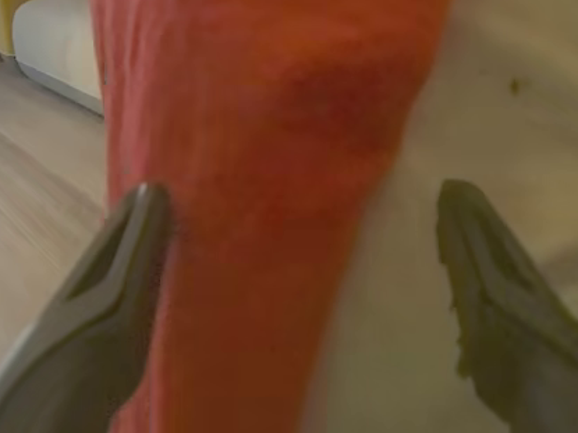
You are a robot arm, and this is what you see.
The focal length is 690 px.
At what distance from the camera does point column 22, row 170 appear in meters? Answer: 1.83 meters.
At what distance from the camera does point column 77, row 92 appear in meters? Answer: 2.18 meters.
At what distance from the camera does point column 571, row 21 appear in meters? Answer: 0.09 meters.
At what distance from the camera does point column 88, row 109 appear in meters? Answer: 2.29 meters.
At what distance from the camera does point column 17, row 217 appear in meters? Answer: 1.57 meters.
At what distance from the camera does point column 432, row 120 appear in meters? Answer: 0.10 meters.
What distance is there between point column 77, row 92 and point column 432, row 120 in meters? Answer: 2.23 meters.
